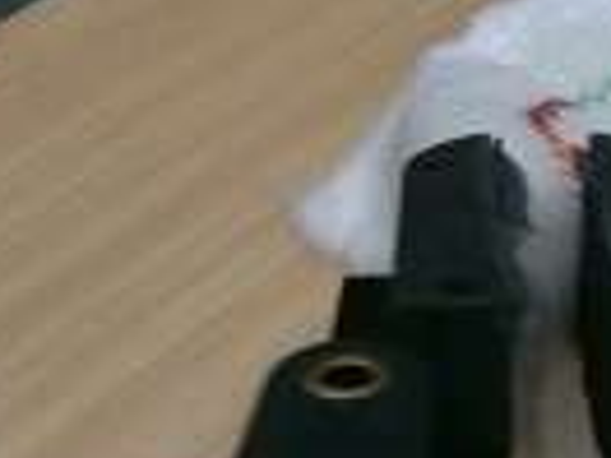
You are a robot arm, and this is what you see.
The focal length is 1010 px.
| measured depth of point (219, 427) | 22 cm |
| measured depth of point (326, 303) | 23 cm |
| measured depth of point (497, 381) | 8 cm |
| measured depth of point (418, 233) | 9 cm |
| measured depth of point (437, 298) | 8 cm |
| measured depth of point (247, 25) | 31 cm |
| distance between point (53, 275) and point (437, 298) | 19 cm |
